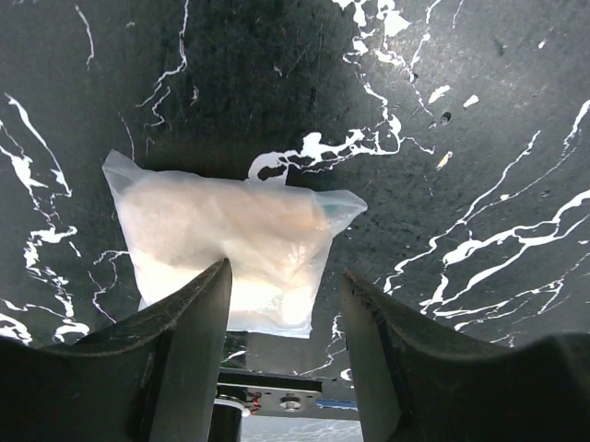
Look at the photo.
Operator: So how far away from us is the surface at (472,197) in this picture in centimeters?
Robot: 14.9 cm
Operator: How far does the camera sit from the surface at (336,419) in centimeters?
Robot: 41.9 cm
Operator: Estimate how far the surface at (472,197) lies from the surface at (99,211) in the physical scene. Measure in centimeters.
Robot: 15.7 cm
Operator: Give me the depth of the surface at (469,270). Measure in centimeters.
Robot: 18.9 cm
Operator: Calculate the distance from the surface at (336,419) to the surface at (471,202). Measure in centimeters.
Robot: 35.9 cm
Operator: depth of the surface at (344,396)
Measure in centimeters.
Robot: 35.6 cm
